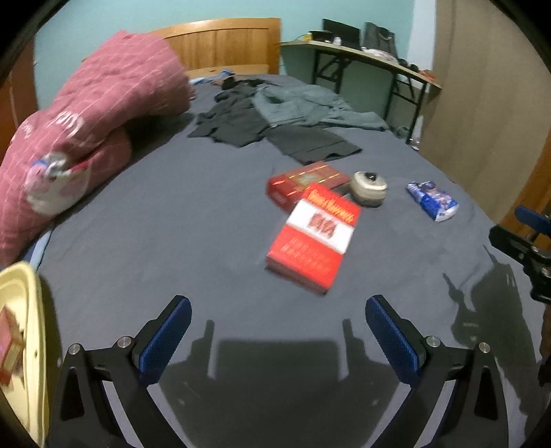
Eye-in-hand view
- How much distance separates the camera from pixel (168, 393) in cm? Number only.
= 11.1
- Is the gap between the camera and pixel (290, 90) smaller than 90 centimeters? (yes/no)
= yes
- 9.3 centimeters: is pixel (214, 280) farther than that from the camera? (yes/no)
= yes
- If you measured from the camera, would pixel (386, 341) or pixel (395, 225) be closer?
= pixel (386, 341)
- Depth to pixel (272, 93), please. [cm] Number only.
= 41.4
